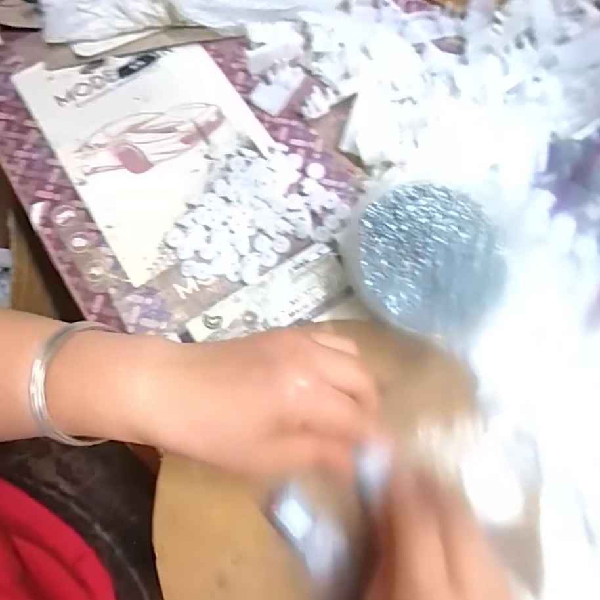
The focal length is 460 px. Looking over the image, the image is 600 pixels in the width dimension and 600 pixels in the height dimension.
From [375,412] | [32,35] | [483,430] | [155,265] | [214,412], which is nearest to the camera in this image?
[214,412]

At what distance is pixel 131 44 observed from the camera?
0.377 m

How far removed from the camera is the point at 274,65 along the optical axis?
37.0 centimetres

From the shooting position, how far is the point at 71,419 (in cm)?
23.0

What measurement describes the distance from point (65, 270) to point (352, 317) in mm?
205

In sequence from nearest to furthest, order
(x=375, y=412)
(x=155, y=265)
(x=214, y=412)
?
(x=214, y=412)
(x=375, y=412)
(x=155, y=265)

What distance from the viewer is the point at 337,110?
35.5cm

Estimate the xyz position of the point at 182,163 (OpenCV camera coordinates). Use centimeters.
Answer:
(-8.9, -10.4, 35.0)

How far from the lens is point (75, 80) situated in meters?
0.372

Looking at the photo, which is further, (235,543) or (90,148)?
(90,148)

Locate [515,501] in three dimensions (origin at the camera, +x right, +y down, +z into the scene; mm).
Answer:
(132, 124, 282)

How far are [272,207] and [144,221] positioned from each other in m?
0.094

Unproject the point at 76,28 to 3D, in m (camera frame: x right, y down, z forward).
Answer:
(-0.178, -0.216, 0.366)

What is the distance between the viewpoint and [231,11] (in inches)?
13.92

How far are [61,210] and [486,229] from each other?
0.974 ft

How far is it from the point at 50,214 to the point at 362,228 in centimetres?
22.9

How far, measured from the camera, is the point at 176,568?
0.271 m

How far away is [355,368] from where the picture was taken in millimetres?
247

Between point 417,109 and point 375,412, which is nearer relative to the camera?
point 375,412

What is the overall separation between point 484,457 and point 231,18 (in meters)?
0.368

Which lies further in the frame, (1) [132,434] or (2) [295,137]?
(2) [295,137]

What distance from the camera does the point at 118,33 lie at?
1.232 feet

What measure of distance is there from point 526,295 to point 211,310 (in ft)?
0.714
